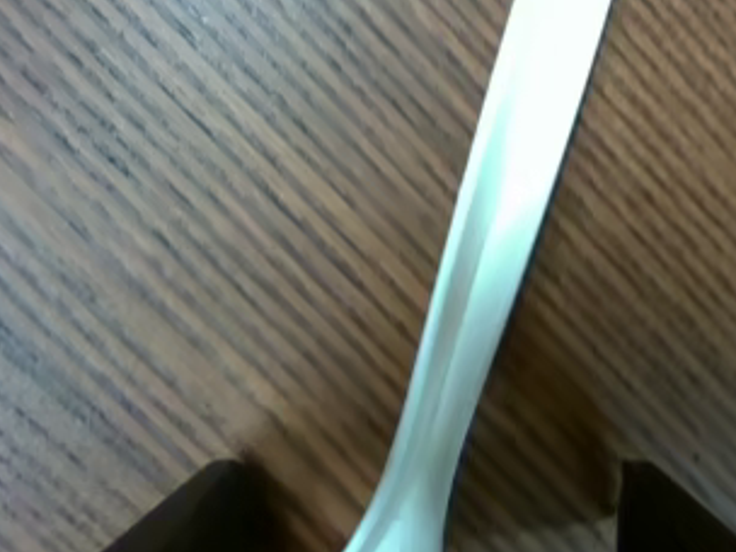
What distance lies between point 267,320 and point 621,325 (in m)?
0.04

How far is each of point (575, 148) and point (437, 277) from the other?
0.078 ft

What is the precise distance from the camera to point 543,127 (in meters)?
0.09

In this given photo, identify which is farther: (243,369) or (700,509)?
(243,369)

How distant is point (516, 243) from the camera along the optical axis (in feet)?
0.32

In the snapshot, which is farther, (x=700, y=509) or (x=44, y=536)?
(x=44, y=536)

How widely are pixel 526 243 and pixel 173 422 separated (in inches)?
1.96

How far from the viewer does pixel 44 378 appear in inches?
4.06

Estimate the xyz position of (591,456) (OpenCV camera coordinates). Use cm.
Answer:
(2.9, 2.3, 10.2)

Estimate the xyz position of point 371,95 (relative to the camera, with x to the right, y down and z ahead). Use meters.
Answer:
(0.001, -0.022, 0.097)

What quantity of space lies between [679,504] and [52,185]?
81mm

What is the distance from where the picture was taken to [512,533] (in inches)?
4.07

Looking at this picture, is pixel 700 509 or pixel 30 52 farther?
pixel 30 52

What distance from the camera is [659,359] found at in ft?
0.33

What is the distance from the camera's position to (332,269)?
0.327ft

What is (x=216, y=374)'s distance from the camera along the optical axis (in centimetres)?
10.2

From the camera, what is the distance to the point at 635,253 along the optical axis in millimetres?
98

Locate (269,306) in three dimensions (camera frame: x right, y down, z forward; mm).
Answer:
(-12, 4, 101)

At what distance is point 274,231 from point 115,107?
0.03 m

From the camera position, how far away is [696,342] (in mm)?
99

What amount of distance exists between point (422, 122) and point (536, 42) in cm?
1.7
